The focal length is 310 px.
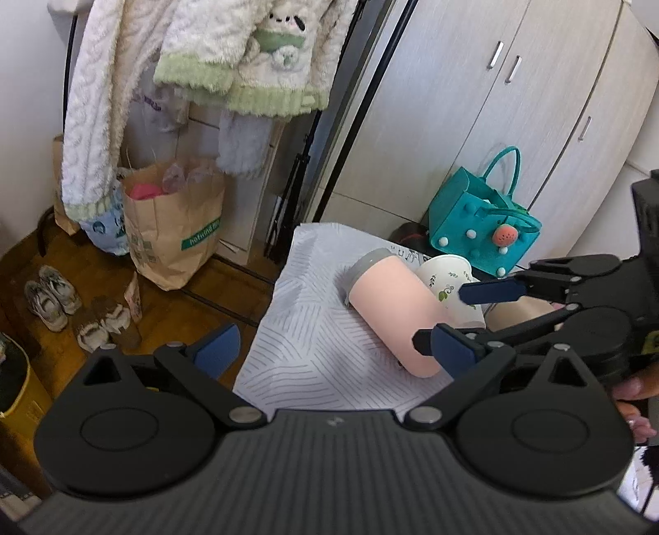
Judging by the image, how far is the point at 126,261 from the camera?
3.348 feet

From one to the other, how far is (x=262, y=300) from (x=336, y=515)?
1149mm

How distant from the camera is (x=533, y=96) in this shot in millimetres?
703

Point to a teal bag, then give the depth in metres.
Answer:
(482, 235), 0.773 metres

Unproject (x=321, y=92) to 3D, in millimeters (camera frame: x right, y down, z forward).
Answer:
(-28, -408, 702)

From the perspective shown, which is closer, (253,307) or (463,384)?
(463,384)

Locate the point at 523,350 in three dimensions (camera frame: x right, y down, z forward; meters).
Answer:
(0.089, 0.046, 0.119)

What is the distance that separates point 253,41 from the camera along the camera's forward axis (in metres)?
0.407

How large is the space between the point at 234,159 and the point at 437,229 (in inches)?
24.12

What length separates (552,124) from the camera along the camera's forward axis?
74.3cm

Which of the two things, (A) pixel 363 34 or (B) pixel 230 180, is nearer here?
(A) pixel 363 34

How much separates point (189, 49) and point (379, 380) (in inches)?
18.01

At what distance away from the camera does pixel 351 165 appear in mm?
889

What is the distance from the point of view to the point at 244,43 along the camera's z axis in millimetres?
340

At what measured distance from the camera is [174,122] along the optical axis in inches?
35.59

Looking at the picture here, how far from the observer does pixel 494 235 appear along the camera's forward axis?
2.457 feet

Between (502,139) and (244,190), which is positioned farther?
(244,190)

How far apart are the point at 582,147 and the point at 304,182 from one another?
109.3 cm
